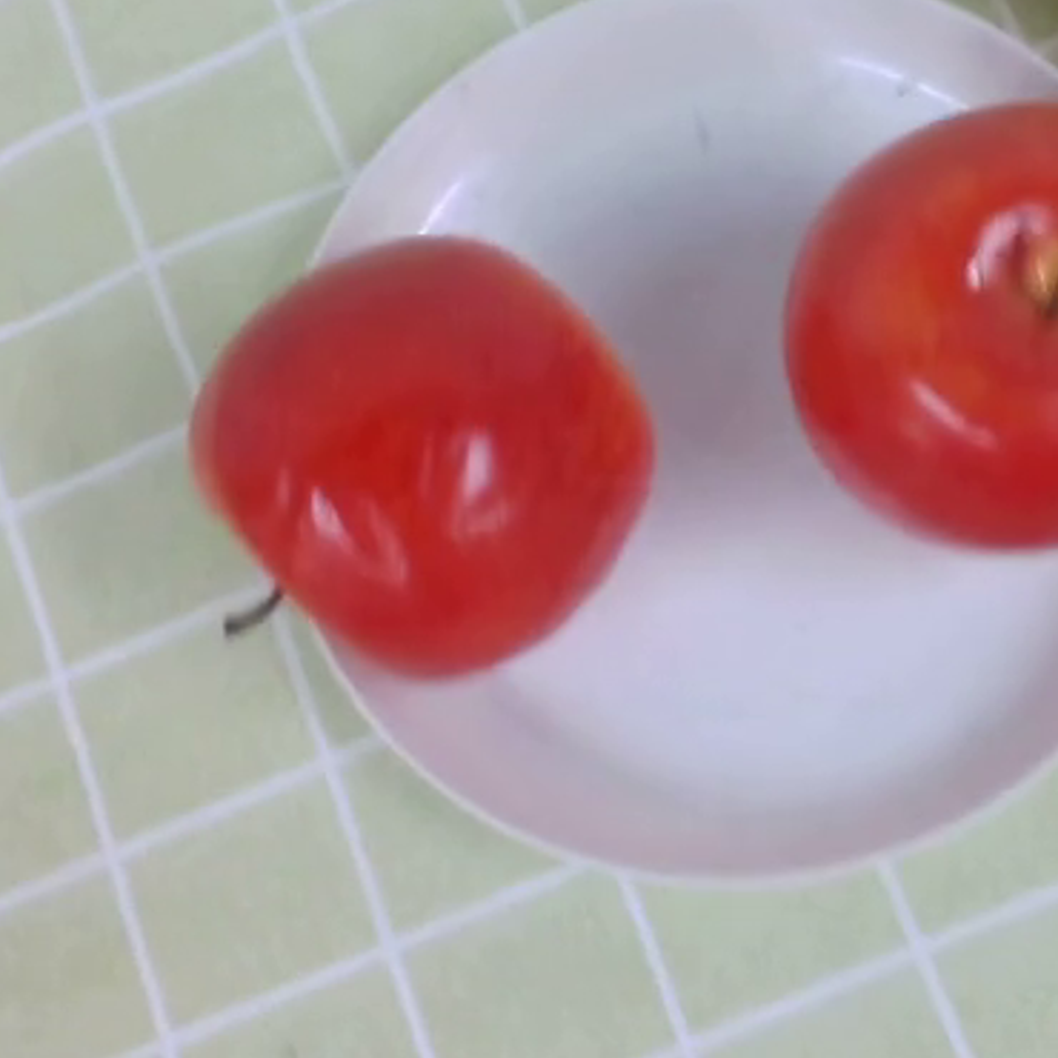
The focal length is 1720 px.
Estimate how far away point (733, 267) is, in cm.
37.1
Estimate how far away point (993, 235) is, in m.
0.286
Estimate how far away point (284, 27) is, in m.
0.406
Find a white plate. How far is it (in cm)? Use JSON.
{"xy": [793, 684], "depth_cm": 34.5}
